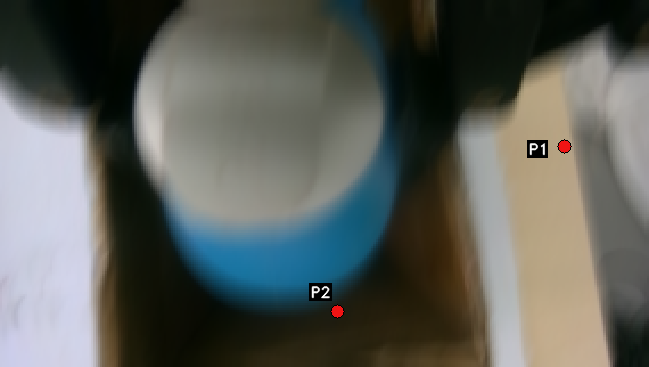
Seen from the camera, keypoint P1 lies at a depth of 12 inches.
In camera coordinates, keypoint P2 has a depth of 4 inches.
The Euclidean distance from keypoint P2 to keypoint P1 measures 11 inches.
